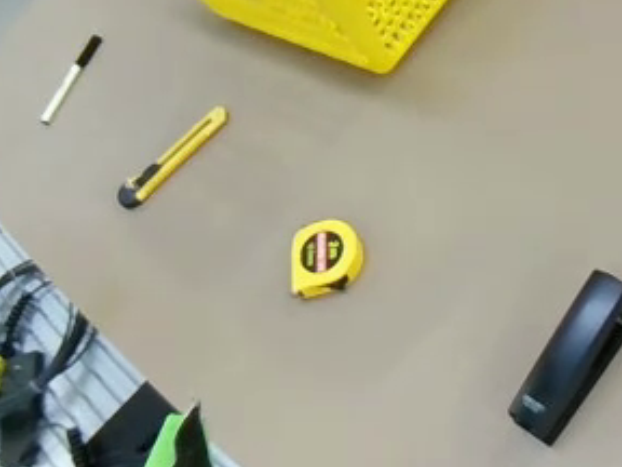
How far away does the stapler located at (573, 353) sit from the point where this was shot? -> 47.6cm
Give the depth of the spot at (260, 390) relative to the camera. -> 63.0cm
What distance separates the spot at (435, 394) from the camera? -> 55.7cm
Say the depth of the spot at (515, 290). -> 56.5cm
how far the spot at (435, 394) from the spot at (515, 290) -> 9.7cm
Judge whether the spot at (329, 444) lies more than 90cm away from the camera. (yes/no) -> no
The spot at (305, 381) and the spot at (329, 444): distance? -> 5.8cm
